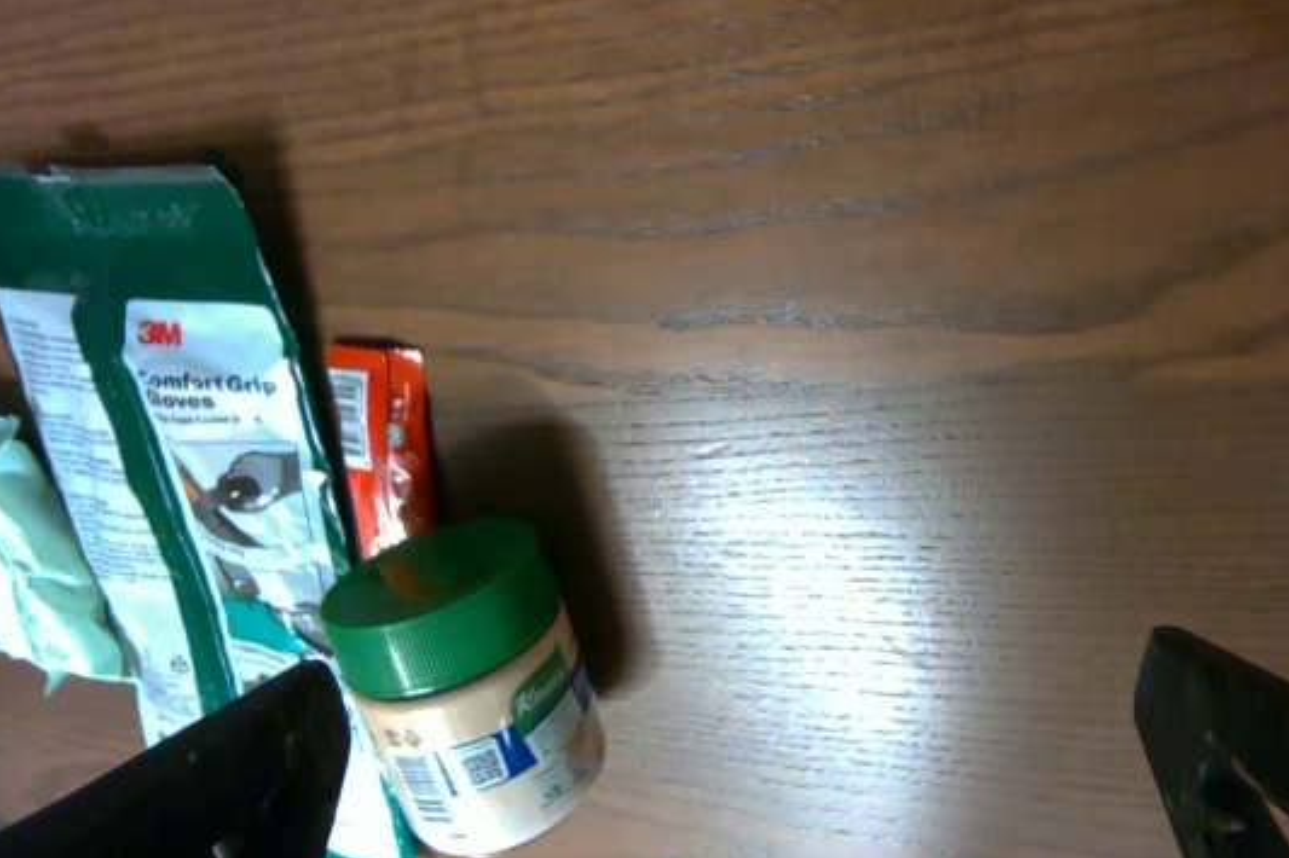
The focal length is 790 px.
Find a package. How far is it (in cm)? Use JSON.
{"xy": [376, 370], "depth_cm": 25.2}
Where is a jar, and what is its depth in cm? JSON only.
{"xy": [446, 615], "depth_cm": 21.1}
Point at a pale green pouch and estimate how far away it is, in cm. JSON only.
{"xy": [27, 588], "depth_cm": 30.7}
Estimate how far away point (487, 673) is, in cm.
21.9
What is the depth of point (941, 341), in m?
0.205
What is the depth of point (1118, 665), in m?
0.226
